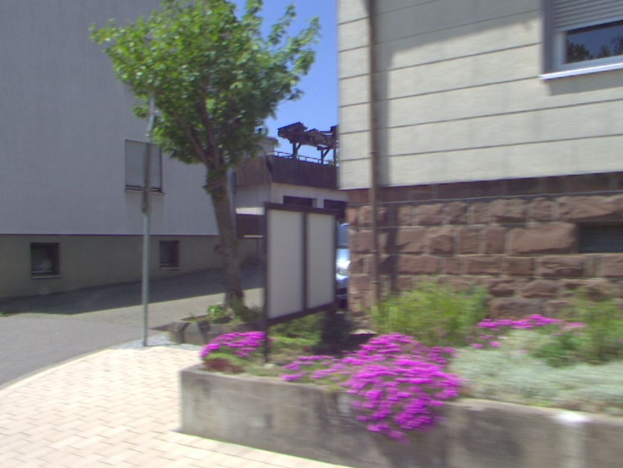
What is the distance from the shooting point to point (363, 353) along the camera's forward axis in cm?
474

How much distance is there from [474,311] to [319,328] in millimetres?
1449

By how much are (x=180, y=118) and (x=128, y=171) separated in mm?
8898

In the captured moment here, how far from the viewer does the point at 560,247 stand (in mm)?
5466

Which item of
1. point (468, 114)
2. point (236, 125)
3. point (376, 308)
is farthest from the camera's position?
point (236, 125)

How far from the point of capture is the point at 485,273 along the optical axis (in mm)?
5900

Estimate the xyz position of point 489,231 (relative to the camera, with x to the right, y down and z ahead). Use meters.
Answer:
(1.70, -0.02, 5.88)

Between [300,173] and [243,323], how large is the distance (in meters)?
19.2

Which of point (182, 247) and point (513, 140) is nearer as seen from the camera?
point (513, 140)

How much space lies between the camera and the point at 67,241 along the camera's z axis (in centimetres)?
1510

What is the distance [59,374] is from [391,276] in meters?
3.80

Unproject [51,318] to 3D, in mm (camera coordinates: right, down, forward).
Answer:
(-4598, 1439, 11075)

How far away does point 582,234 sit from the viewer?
18.2 ft

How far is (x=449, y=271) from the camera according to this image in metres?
6.11

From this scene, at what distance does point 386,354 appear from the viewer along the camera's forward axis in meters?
4.56

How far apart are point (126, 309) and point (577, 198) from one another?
8.73 meters

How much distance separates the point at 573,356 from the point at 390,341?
1.30 metres

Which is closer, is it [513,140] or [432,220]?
[513,140]

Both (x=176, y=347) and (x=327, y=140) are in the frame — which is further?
(x=327, y=140)

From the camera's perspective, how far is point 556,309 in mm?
5476

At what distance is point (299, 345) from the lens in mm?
5235

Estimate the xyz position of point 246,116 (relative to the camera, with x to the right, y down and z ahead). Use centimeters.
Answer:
(-84, -149, 829)

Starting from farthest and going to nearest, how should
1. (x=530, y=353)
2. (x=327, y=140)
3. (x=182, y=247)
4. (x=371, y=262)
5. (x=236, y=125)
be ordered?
1. (x=327, y=140)
2. (x=182, y=247)
3. (x=236, y=125)
4. (x=371, y=262)
5. (x=530, y=353)
